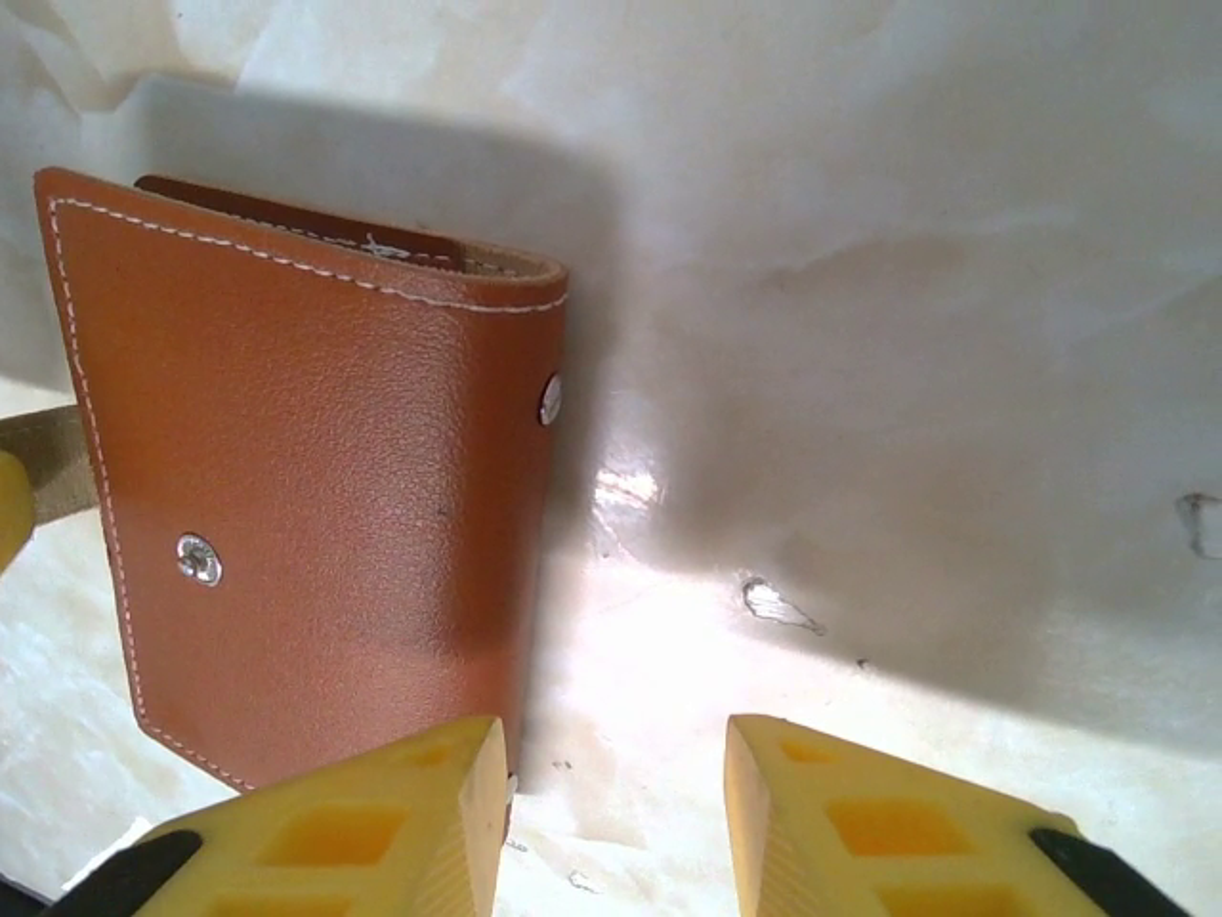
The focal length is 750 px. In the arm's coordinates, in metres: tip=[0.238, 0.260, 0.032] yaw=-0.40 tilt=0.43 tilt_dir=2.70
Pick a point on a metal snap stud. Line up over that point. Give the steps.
Metal snap stud: pixel (197, 554)
Where the gripper would land: (681, 640)
Gap right in the picture ≈ -0.072 m
Gap up in the picture ≈ 0.010 m
Picture right, in the arm's axes = (cos(yaw), sin(yaw)) = (cos(-0.40), sin(-0.40)) = (0.921, -0.389)
Picture up, in the arm's axes = (-sin(yaw), cos(yaw)) = (0.389, 0.921)
Move = gap right × picture right + gap up × picture up = -0.072 × (0.921, -0.389) + 0.010 × (0.389, 0.921) = (-0.062, 0.037) m
Goal = tip + move = (0.238, 0.260) + (-0.062, 0.037) = (0.176, 0.297) m
Distance to move = √((-0.062)² + 0.037²) = 0.072 m
Lined up already (within 0.02 m)? 0.072 ≥ 0.02, so no
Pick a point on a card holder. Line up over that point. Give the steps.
Card holder: pixel (319, 396)
Where the gripper would land: (681, 640)
Gap right in the picture ≈ -0.041 m
Gap up in the picture ≈ 0.040 m
Picture right, in the arm's axes = (cos(yaw), sin(yaw)) = (cos(-0.40), sin(-0.40)) = (0.921, -0.389)
Picture up, in the arm's axes = (-sin(yaw), cos(yaw)) = (0.389, 0.921)
Move = gap right × picture right + gap up × picture up = -0.041 × (0.921, -0.389) + 0.040 × (0.389, 0.921) = (-0.022, 0.053) m
Goal = tip + move = (0.238, 0.260) + (-0.022, 0.053) = (0.216, 0.313) m
Distance to move = √((-0.022)² + 0.053²) = 0.057 m
Lined up already (within 0.02 m)? 0.057 ≥ 0.02, so no
